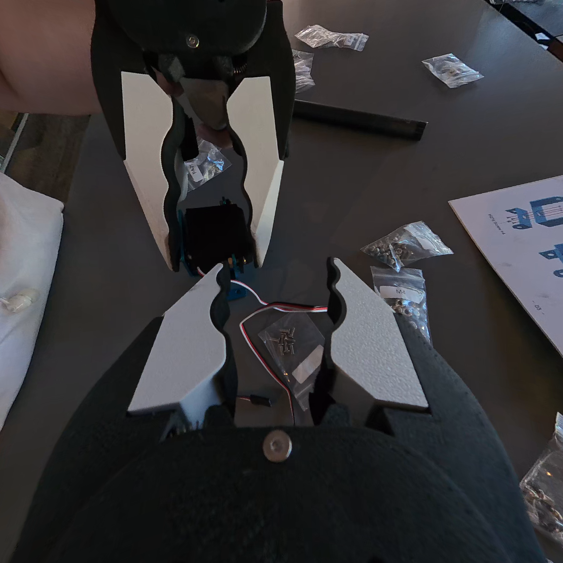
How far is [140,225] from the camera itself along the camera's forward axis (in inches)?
9.69

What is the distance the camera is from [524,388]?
5.90 inches

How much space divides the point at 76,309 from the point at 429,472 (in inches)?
10.80

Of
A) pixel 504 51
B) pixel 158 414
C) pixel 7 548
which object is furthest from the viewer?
pixel 504 51

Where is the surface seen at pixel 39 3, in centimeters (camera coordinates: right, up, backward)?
(-20.3, 23.3, -19.9)

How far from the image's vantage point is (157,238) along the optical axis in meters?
0.140

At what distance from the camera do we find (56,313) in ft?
0.709

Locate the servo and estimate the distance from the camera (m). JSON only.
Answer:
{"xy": [213, 234], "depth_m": 0.156}

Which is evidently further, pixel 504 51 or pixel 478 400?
pixel 504 51

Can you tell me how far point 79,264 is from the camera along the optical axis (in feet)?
0.771

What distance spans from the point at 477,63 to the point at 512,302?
0.301 m

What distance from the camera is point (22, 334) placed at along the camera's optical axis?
191 millimetres

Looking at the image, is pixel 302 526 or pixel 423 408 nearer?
pixel 302 526

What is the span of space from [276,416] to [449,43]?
47.3 cm

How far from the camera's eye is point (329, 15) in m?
0.368

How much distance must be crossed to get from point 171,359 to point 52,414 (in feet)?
0.631

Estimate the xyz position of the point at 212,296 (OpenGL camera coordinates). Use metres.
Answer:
(-0.030, -0.006, -0.102)

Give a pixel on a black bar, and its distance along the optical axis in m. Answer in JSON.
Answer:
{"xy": [359, 122], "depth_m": 0.252}

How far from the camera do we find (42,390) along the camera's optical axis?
0.619 feet
